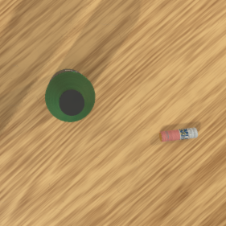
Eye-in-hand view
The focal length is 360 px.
- How far is the point at (210, 140) from me, looking through this camera? Measure in meters. Roughly is fine.
- 0.68 m.
- Please compare the battery at (178, 134) and the bottle at (69, 97) and say which is nearer to the camera.
- The bottle.
- Along the viewing direction, how far away is the point at (192, 90)? Measure in meters. Roughly is fine.
- 0.66 m.
- How far back from the lens is the point at (162, 211)? Measure in meters. Roughly is fine.
- 0.69 m.
- I need the actual distance from the battery at (178, 134) to the bottle at (69, 97), not the on-screen one. Measure in meters. Roughly is fine.
- 0.29 m.
- Report the point-to-point distance between the point at (180, 122) and the point at (108, 176). Measure in meters. Roughly is fine.
- 0.16 m.
